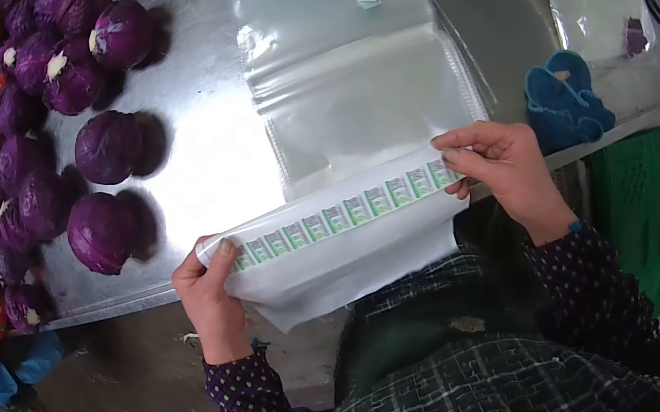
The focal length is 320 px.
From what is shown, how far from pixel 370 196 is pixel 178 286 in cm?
21.4

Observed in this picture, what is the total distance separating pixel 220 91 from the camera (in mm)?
417

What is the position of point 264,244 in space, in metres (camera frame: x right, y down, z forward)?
(-0.062, 0.036, 0.294)

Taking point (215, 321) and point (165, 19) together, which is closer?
point (215, 321)

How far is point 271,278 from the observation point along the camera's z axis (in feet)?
1.031

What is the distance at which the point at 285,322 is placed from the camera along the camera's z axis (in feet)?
1.398

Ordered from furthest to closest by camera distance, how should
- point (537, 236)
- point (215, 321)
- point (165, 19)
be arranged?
point (165, 19) > point (215, 321) > point (537, 236)

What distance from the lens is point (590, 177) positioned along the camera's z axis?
1.972 feet

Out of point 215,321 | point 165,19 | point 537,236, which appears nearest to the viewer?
point 537,236

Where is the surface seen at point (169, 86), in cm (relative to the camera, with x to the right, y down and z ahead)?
(-25.8, -18.3, 43.0)

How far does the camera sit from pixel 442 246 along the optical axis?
425 mm

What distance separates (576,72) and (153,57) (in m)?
0.668

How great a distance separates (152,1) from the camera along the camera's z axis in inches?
16.14

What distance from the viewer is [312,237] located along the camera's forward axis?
0.951 ft

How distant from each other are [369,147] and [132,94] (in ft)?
1.324

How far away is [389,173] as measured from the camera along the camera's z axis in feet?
0.891

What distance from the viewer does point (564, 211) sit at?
22.4 cm

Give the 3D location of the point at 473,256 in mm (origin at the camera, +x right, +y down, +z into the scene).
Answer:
(270, 100, 557)

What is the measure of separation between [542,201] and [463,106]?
176 millimetres

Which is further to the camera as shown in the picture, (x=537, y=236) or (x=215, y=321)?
(x=215, y=321)

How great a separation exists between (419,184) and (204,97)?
0.337 metres

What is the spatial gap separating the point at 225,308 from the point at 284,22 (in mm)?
352
